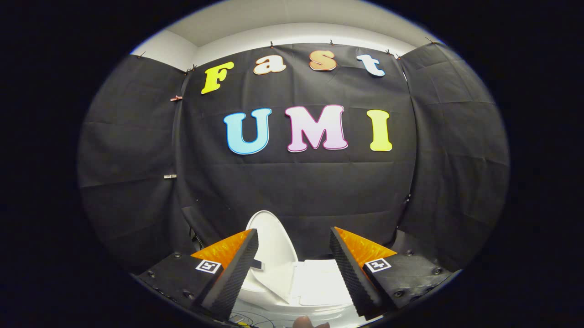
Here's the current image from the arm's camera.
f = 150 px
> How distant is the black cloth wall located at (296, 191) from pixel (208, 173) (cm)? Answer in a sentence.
It comes to 67.2 cm.
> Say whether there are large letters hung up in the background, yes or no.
Yes, there are.
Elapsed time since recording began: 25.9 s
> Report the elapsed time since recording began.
25.9 s
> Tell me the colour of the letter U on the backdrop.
The letter U is light blue.
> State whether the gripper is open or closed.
It is open.
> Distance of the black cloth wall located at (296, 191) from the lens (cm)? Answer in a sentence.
The camera is 92.7 cm from the black cloth wall located at (296, 191).
